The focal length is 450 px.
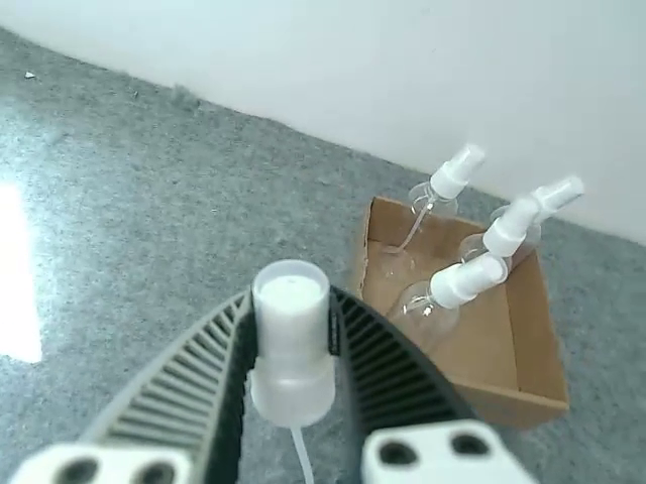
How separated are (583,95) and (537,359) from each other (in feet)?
0.879

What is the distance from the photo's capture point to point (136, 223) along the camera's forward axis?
424 mm

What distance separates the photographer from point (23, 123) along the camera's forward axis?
0.463 metres

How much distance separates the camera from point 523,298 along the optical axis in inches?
17.78

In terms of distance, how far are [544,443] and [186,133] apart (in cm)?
46.0

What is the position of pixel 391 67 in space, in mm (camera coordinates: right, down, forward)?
(73, -192, 488)

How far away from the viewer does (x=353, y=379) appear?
0.316 feet

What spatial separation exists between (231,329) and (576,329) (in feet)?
1.483

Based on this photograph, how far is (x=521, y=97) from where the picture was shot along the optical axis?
18.79 inches

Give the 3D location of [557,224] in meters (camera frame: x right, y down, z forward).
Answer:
(0.285, -0.027, 0.555)

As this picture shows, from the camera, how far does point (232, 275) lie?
40.9 cm

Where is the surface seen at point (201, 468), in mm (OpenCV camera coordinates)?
(-19, 35, 73)

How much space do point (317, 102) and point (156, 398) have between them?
0.497m

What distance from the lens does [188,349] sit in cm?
10.3

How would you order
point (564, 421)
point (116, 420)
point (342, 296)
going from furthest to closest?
point (564, 421), point (342, 296), point (116, 420)

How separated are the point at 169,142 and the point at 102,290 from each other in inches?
7.50

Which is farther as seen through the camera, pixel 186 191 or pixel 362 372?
pixel 186 191

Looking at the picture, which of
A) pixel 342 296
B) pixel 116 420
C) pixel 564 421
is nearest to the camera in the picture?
pixel 116 420

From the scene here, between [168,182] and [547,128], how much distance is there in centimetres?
40.5

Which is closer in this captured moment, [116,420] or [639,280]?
[116,420]

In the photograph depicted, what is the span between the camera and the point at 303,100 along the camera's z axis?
1.781 ft

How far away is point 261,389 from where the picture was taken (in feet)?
0.447
